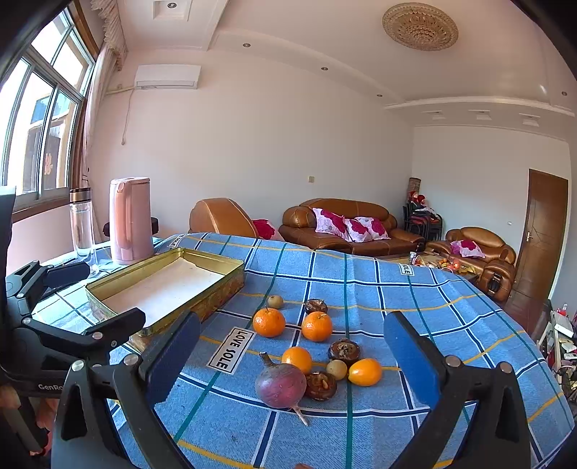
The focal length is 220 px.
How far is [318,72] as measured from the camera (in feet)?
8.275

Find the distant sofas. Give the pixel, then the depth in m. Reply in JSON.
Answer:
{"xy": [342, 208], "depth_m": 3.070}

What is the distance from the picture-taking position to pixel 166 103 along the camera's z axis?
1861 mm

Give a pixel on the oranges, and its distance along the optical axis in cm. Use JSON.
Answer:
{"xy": [269, 322], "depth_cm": 30.1}

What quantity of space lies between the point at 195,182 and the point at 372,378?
2627 mm

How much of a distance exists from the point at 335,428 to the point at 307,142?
10.361ft

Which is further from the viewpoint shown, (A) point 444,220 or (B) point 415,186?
(B) point 415,186

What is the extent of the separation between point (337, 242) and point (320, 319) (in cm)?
210.3

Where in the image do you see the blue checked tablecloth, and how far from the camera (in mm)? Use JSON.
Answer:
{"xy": [361, 289], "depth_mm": 450}

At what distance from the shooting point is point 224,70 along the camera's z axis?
2016 mm

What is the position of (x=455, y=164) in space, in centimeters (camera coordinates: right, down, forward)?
(312.3, -159.7, 312.3)

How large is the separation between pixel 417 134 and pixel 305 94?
276.5 cm

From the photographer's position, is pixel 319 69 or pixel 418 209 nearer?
pixel 319 69

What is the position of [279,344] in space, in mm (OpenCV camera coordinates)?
(-17, 137, 295)

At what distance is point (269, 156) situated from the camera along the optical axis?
8.767ft

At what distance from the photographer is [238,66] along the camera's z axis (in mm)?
2071

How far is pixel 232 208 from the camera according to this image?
1.549m

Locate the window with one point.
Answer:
[40,119]

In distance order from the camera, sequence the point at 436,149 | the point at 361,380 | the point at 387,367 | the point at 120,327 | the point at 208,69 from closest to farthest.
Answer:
the point at 120,327 → the point at 361,380 → the point at 387,367 → the point at 208,69 → the point at 436,149

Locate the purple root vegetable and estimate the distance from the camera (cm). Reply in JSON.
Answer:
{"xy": [281, 385], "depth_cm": 17.8}

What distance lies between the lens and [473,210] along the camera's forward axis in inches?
114.38

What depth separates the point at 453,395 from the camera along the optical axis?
4.4 centimetres
